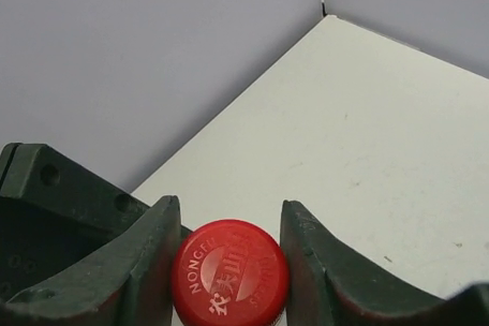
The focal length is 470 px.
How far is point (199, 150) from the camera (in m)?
0.813
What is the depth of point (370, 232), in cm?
65.0
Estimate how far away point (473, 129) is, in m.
0.703
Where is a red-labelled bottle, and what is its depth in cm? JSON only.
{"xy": [224, 278], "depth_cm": 11.3}
